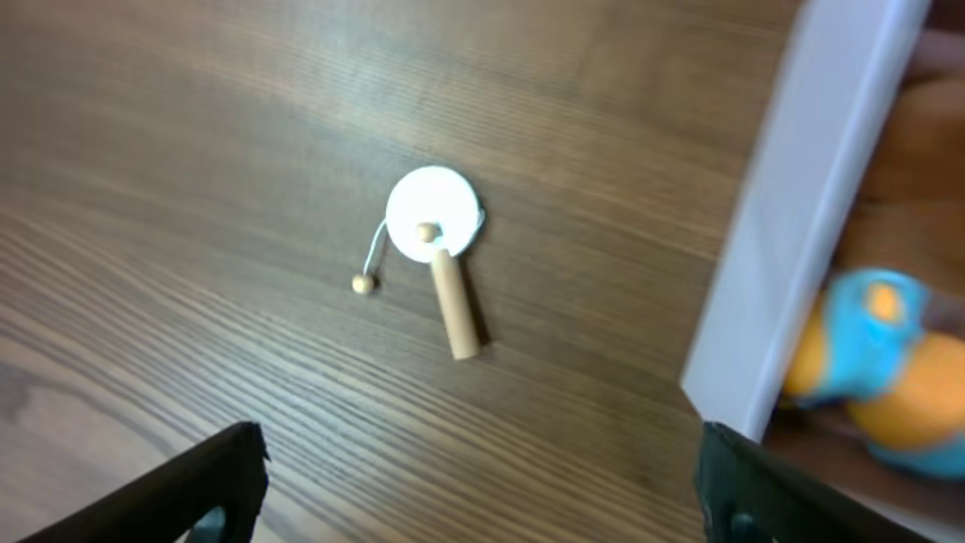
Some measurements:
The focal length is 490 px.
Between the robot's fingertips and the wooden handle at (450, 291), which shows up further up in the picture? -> The wooden handle at (450, 291).
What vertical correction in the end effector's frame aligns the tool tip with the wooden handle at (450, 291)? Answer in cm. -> Down: 4.9 cm.
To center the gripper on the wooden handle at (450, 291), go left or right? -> Left.
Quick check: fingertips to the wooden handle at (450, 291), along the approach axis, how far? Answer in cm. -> 15.4 cm.
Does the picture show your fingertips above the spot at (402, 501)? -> Yes.
